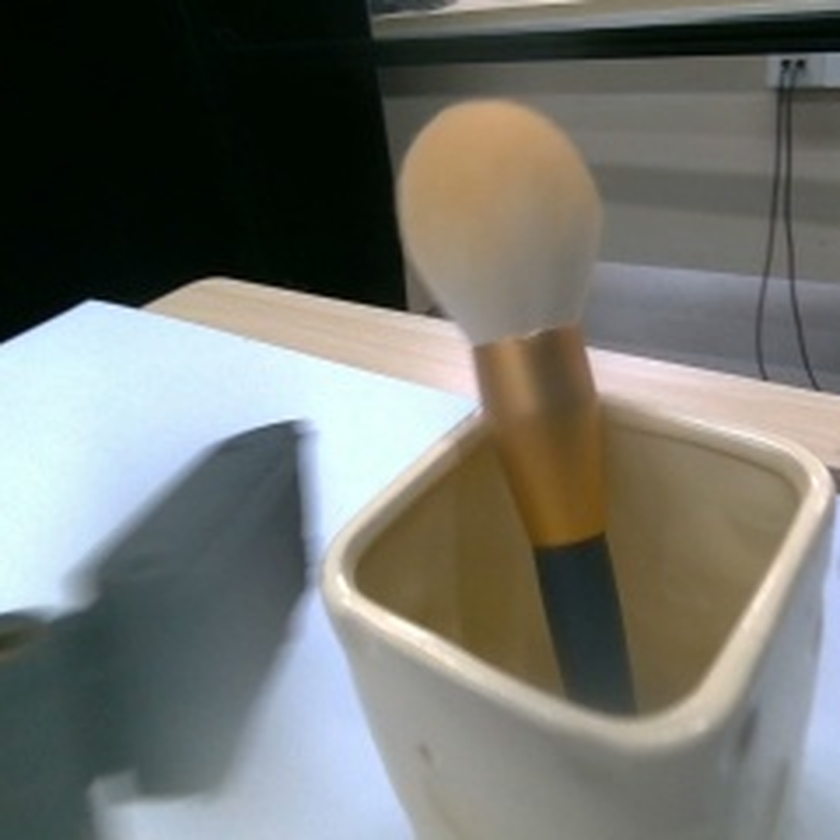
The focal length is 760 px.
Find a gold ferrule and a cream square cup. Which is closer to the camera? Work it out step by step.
Gold ferrule: at (537, 390), depth ≈ 16.0 cm
Cream square cup: at (516, 764), depth ≈ 12.3 cm
Compare the depths: 12.3 < 16.0
Closer to the camera: cream square cup
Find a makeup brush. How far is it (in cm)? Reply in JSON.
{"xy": [495, 190], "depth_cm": 15.1}
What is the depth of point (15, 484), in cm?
38.2
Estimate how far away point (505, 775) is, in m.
0.127
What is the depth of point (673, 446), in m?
0.172
